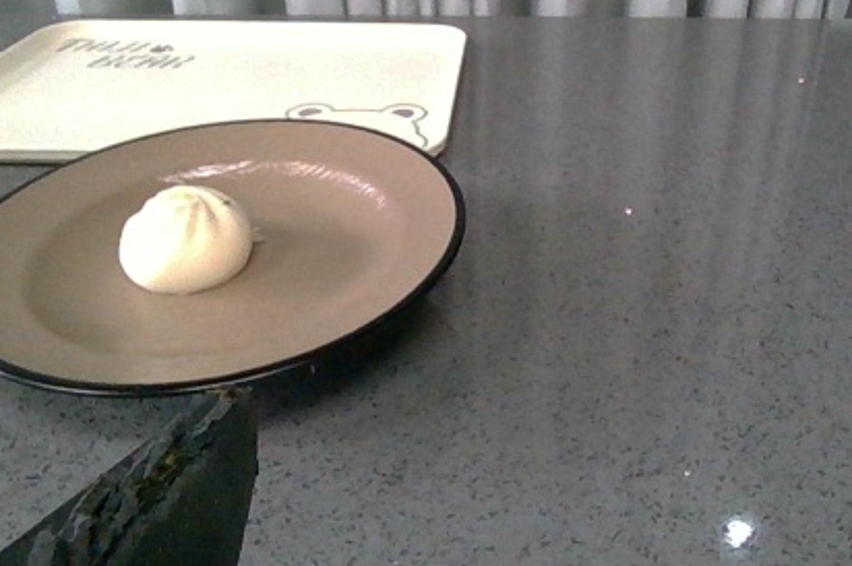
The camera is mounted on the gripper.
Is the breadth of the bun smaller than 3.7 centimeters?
No
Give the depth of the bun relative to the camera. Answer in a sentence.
The range from the camera to the bun is 35.9 centimeters.
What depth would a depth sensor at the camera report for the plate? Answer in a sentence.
The plate has a depth from the camera of 40.7 centimeters.
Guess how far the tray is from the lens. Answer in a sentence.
The depth of the tray is 66.4 centimeters.
